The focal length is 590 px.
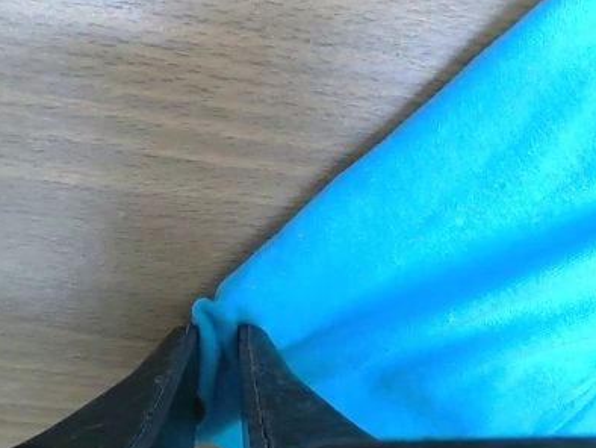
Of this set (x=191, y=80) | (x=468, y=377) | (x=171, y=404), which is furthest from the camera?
(x=468, y=377)

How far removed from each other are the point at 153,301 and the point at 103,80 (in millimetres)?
53

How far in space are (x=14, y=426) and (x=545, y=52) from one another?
0.157 m

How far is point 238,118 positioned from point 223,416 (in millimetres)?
74

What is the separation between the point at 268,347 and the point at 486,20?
88 mm

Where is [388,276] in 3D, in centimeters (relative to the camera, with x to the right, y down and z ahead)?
(2.2, 1.3, 14.7)

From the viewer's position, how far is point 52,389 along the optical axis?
0.143 meters

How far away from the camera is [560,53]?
14.1cm

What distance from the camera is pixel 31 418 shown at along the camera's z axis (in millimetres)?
144

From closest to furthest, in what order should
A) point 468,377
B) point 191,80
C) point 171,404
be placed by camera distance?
point 171,404
point 191,80
point 468,377

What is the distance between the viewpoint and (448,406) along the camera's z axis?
0.158 meters

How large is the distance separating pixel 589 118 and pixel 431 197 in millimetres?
40

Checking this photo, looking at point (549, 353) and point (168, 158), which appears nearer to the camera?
point (168, 158)

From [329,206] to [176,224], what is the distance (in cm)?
3.6

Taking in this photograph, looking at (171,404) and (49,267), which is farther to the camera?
(49,267)

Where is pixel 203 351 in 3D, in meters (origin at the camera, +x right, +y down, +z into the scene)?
(-0.023, 0.031, 0.142)

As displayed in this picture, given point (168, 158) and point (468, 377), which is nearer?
point (168, 158)

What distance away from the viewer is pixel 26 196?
0.430ft

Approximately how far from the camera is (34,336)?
5.47 inches

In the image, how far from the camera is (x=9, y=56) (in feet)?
0.406

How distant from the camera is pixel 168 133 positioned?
0.439ft

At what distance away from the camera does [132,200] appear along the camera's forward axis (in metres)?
0.136

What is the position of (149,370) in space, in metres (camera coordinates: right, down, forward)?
(-0.028, 0.027, 0.106)
